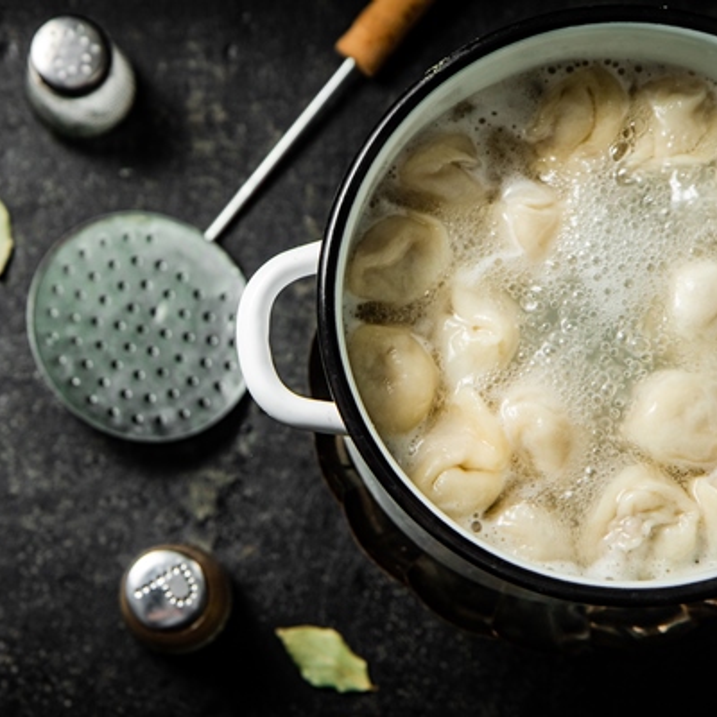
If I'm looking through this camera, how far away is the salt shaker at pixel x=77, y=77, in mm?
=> 737
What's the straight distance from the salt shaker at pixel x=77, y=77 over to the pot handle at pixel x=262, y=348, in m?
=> 0.218
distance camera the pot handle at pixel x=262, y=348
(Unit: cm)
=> 57.6
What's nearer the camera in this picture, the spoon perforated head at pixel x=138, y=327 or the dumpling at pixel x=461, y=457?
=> dumpling
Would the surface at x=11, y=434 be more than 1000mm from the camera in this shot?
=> No.
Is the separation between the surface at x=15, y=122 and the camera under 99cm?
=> Yes.
